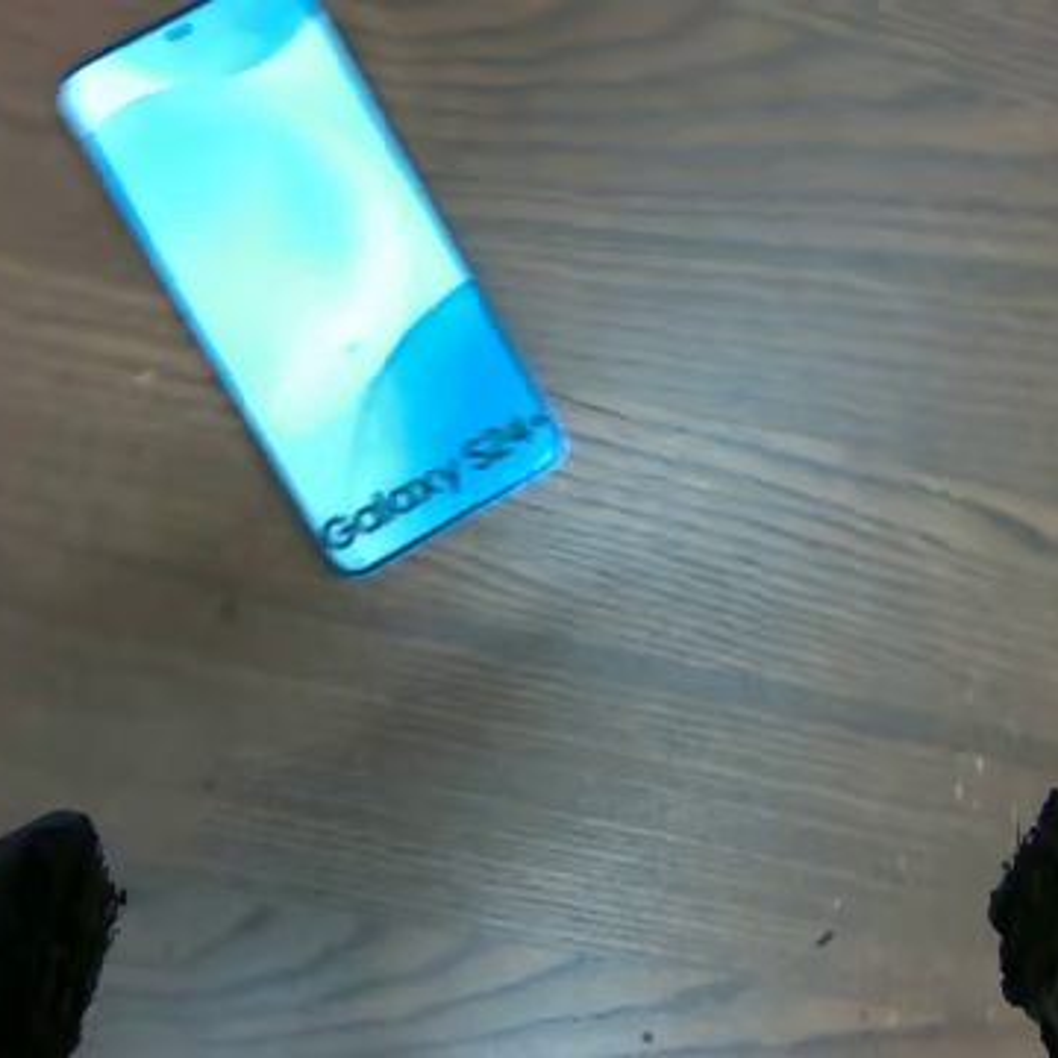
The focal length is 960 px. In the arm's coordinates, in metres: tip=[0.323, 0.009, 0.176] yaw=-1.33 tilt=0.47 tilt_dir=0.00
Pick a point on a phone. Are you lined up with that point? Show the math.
Phone: at (224, 116)
Going straight down, the gripper lands at: (496, 647)
Error right in the picture ≈ -0.075 m
Error up in the picture ≈ 0.144 m
Picture right, in the arm's axes = (cos(yaw), sin(yaw)) = (cos(-1.33), sin(-1.33)) = (0.238, -0.971)
Picture up, in the arm's axes = (-sin(yaw), cos(yaw)) = (0.971, 0.238)
Move = error right × picture right + error up × picture up = -0.075 × (0.238, -0.971) + 0.144 × (0.971, 0.238) = (0.122, 0.107) m
New position = tip + move = (0.323, 0.009) + (0.122, 0.107) = (0.445, 0.116) m
Distance to move = √(0.122² + 0.107²) = 0.162 m
Lined up (within 0.02 m)? 0.162 ≥ 0.02, so no
